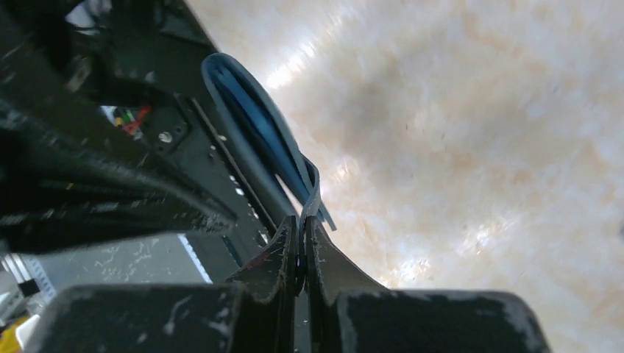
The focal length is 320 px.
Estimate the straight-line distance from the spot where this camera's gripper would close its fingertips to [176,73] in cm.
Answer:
12.4

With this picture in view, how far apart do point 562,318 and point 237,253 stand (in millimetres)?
337

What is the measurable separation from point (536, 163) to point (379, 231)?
149 mm

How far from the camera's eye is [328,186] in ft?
1.11

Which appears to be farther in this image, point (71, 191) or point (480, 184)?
point (480, 184)

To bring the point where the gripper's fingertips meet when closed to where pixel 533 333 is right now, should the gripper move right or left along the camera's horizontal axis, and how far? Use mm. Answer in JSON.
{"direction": "right", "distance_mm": 26}

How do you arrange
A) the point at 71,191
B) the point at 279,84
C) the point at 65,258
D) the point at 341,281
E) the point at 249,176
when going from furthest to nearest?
the point at 65,258 > the point at 249,176 > the point at 279,84 > the point at 71,191 > the point at 341,281

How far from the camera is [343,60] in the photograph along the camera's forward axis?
0.31m

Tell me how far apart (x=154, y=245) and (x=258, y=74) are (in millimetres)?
285

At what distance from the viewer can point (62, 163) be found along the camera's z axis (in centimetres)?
10.2

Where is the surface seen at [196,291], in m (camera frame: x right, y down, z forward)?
(-0.012, 0.012, 0.033)

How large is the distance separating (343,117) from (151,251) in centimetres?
33.8

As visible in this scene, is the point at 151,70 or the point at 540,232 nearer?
the point at 151,70

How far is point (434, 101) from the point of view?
0.28 meters

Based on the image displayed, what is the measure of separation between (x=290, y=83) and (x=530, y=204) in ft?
0.82

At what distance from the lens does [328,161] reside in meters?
0.33

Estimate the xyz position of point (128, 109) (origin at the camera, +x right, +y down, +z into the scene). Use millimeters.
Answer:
(-247, -93, 424)

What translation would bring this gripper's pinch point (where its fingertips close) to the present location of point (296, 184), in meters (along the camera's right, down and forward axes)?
(-0.004, -0.017, 0.015)

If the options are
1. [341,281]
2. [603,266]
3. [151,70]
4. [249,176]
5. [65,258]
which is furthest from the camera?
[65,258]

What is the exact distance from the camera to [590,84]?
239 millimetres

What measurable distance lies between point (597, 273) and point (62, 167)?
0.36m

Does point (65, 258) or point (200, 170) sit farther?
point (65, 258)

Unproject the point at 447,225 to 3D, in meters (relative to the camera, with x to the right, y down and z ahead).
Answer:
(0.126, 0.044, 0.297)

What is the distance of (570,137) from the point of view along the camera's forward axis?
249mm

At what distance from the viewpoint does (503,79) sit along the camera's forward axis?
0.26 metres

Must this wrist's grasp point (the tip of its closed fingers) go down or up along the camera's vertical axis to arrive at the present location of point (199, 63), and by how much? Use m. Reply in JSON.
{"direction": "up", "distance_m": 0.089}

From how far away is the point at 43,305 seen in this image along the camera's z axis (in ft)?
1.93
